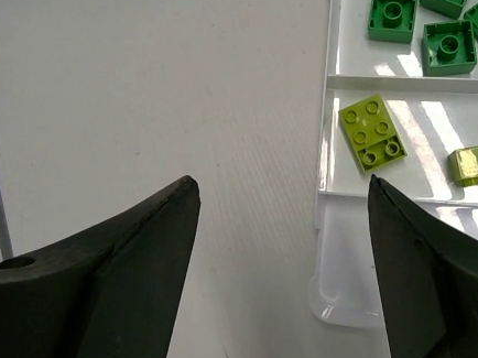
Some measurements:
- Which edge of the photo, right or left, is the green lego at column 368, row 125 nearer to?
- right
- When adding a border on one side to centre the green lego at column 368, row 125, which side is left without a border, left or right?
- left
